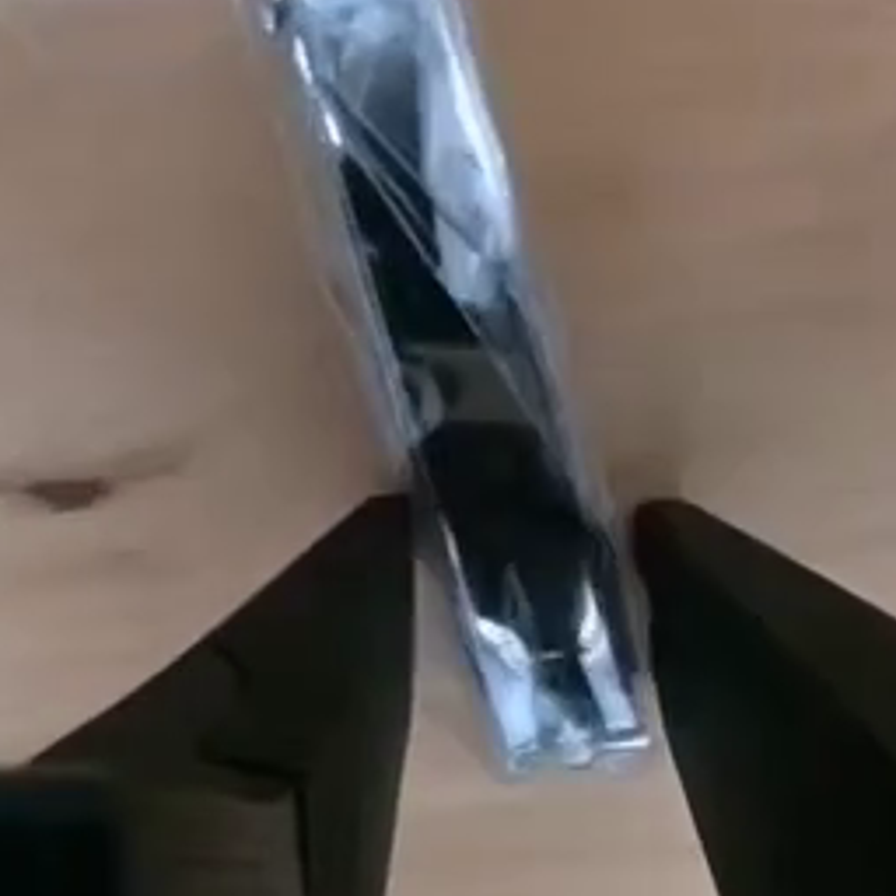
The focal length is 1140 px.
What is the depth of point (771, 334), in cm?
10.5
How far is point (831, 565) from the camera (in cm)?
11.8
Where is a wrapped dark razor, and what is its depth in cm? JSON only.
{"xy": [442, 386], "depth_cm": 9.7}
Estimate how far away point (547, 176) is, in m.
0.098
